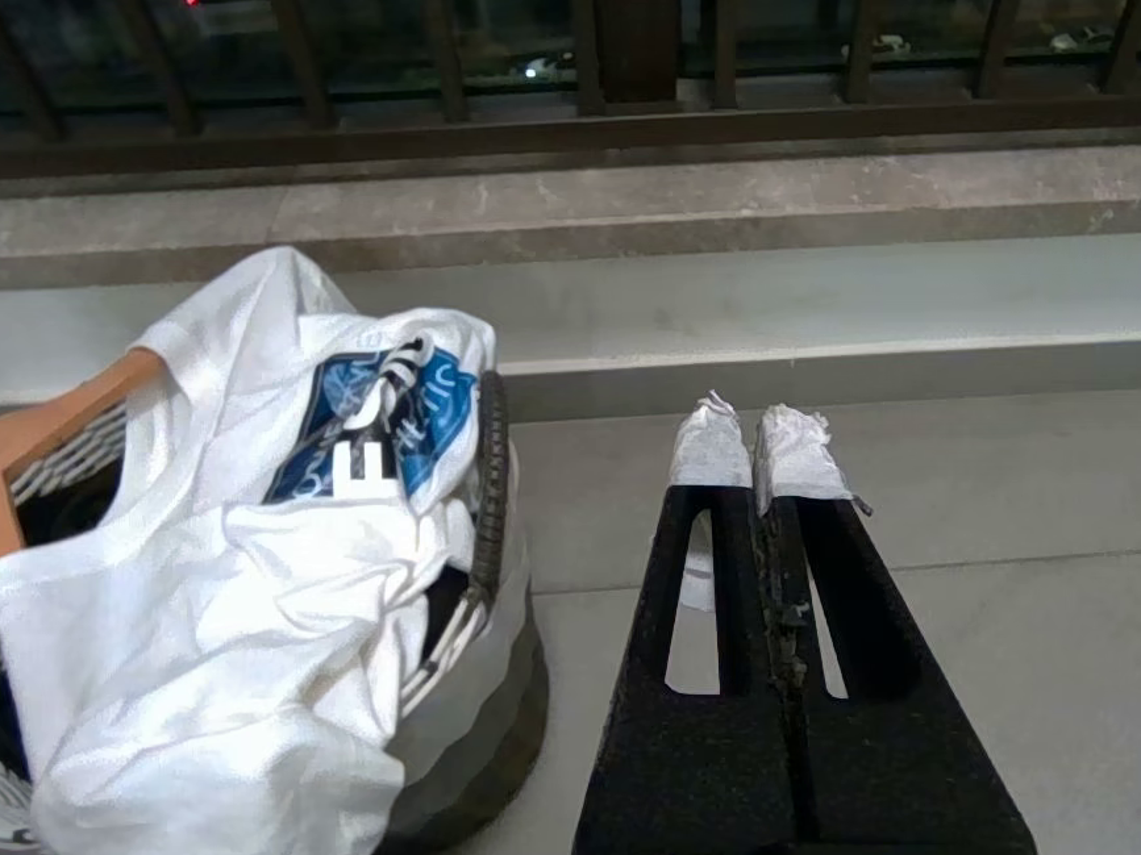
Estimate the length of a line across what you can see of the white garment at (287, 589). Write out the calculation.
Actual span ~ 22.6 cm
Edges: (41, 546), (425, 613)
Apparent span = sqrt((425 - 41)**2 + (613 - 546)**2) = 390 px
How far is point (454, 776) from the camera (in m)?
0.591
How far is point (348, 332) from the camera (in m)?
0.599
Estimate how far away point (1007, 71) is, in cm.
83.2
